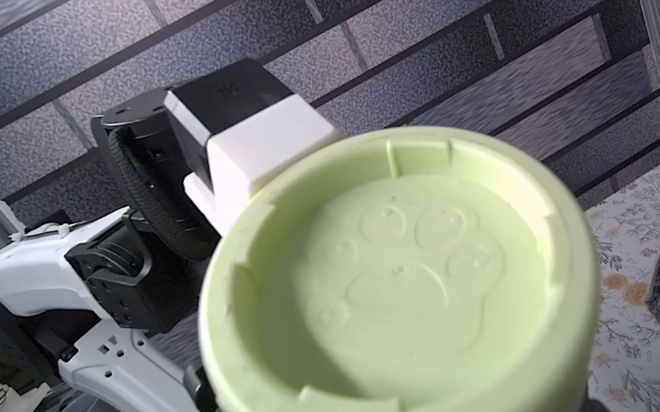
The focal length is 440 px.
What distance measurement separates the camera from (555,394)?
6.2cm

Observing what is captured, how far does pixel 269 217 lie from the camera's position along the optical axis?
0.320 ft

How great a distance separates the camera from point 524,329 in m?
0.071

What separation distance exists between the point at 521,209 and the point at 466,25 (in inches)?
25.11

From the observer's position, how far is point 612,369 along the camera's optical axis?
458 mm

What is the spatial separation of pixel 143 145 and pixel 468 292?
0.176 metres

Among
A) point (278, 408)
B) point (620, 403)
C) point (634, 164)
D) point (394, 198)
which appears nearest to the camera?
point (278, 408)

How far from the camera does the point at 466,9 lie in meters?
0.631

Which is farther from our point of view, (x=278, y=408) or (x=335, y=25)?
(x=335, y=25)

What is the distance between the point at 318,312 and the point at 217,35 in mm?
605

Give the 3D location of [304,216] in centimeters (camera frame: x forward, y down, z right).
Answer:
(10.1, 0.2, -0.5)

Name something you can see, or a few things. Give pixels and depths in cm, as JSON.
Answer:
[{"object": "lid", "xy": [398, 299], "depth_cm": 8.2}]

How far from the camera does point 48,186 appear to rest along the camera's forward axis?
2.197 feet

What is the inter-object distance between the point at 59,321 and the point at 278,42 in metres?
0.399

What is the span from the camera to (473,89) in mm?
671

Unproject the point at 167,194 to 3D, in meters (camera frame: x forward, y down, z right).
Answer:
(0.226, -0.006, -0.075)

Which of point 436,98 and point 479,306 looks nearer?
point 479,306

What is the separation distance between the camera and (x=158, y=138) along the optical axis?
20.7 centimetres
